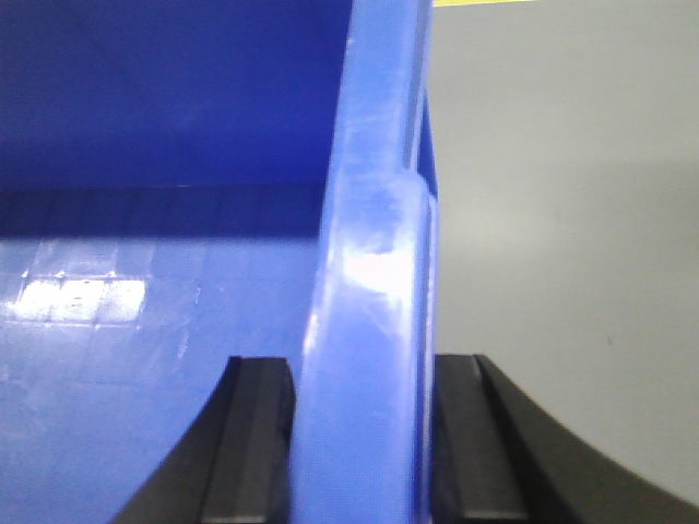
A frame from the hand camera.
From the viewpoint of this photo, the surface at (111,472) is 279 mm away.
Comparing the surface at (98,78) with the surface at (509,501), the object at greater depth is the surface at (98,78).
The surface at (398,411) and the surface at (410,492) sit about 12 mm from each other.
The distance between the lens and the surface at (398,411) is 88 mm.
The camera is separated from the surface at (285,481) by 84 mm.
